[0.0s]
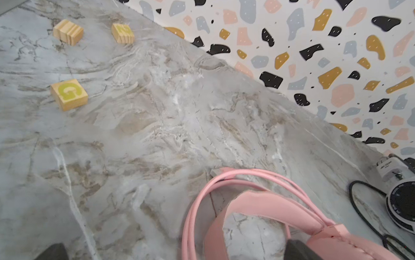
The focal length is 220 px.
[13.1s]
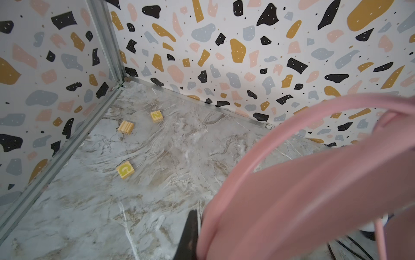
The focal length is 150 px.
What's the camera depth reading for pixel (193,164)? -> 40.0 centimeters
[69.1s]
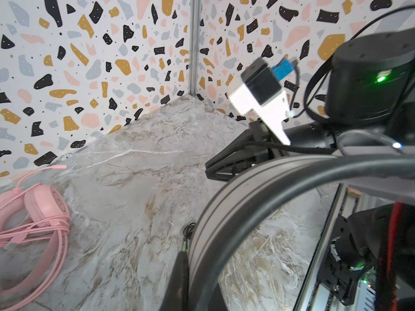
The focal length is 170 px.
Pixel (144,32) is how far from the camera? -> 59.8 centimeters
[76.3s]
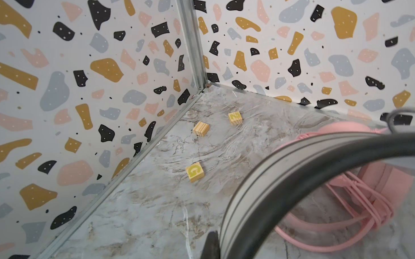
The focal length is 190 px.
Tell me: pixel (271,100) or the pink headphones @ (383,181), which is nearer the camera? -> The pink headphones @ (383,181)
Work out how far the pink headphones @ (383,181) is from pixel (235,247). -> 28.3 centimeters
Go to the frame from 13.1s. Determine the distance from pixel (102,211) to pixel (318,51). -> 59.5 centimeters
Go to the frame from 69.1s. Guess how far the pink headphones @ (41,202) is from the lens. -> 34.0 centimeters
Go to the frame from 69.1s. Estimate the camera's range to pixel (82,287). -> 33.1 centimeters
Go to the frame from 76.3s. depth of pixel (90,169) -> 43.8 centimeters
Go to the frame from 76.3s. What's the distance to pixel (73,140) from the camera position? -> 39.8 centimeters
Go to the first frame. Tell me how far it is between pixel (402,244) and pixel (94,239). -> 52.0 centimeters
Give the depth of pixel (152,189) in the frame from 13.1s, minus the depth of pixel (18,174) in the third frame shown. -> -13.2 centimeters
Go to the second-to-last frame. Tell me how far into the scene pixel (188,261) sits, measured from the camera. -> 7.7 centimeters
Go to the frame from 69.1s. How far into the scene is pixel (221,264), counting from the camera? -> 5.7 centimeters
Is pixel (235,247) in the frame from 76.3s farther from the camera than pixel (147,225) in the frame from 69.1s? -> No
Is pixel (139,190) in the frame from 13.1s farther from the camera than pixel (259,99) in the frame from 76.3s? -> No
